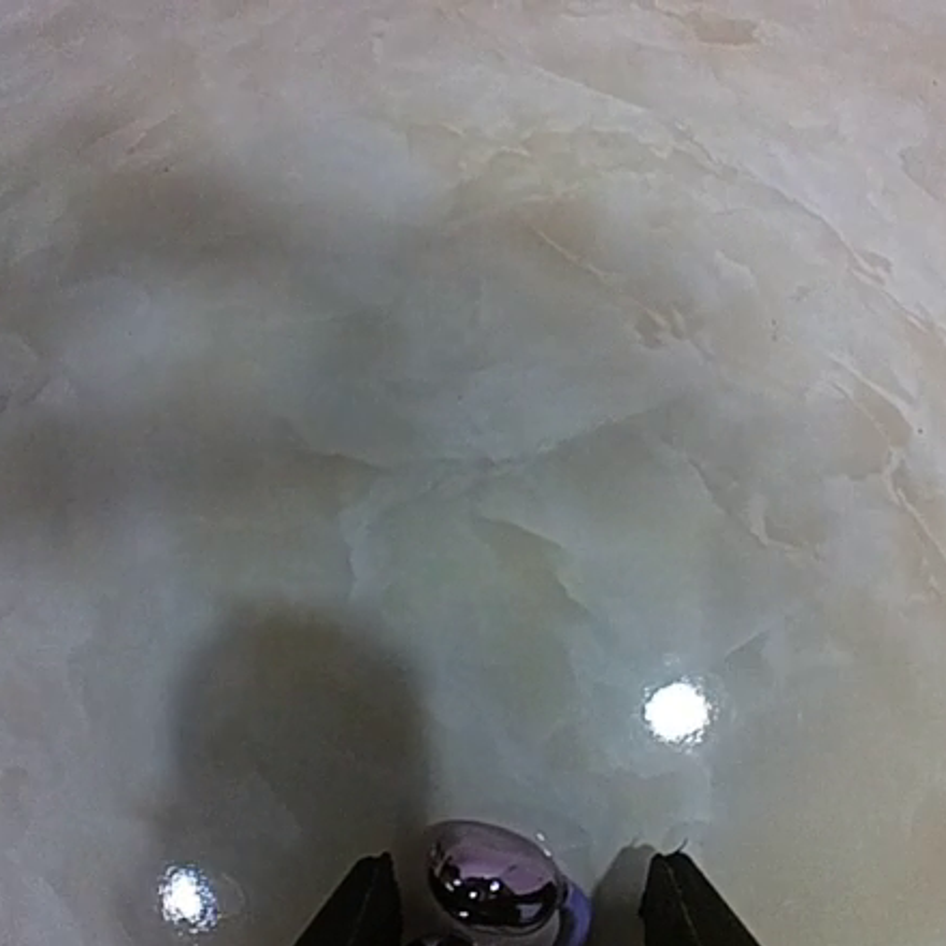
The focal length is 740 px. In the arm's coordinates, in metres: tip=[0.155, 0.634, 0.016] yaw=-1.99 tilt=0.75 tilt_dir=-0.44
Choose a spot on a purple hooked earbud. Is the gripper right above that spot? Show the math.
Purple hooked earbud: at (493, 880)
Where the gripper would land: (521, 890)
Error right in the picture ≈ -0.003 m
Error up in the picture ≈ 0.003 m
Picture right, in the arm's axes = (cos(yaw), sin(yaw)) = (cos(-1.99), sin(-1.99)) = (-0.407, -0.913)
Picture up, in the arm's axes = (-sin(yaw), cos(yaw)) = (0.913, -0.407)
Move = error right * picture right + error up * picture up = -0.003 * (-0.407, -0.913) + 0.003 * (0.913, -0.407) = (0.004, 0.002) m
New position = tip + move = (0.155, 0.634) + (0.004, 0.002) = (0.159, 0.636) m
Distance to move = sqrt(0.004^2 + 0.002^2) = 0.004 m
Lined up (within 0.02 m)? 0.004 < 0.02, so yes
